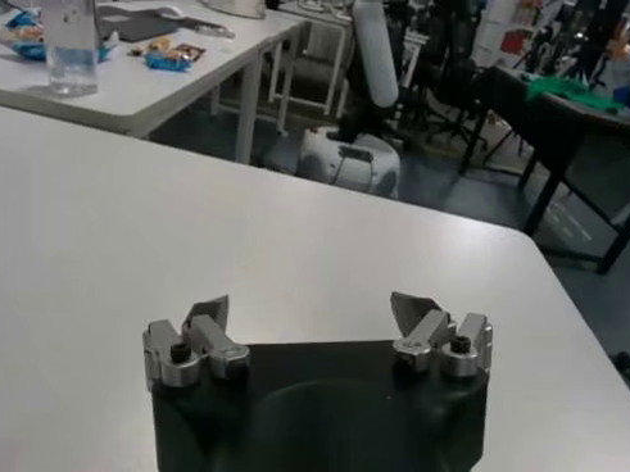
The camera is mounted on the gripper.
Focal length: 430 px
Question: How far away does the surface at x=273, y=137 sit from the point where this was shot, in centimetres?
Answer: Depth: 291.2 centimetres.

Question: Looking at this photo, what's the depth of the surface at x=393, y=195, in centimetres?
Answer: 240.5 centimetres from the camera.

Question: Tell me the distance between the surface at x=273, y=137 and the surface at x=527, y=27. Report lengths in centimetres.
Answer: I'd say 329.3 centimetres.

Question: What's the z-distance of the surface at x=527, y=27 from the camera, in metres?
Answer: Looks like 4.412 metres.

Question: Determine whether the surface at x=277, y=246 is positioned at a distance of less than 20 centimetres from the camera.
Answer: No

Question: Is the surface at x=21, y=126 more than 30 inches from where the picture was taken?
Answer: No

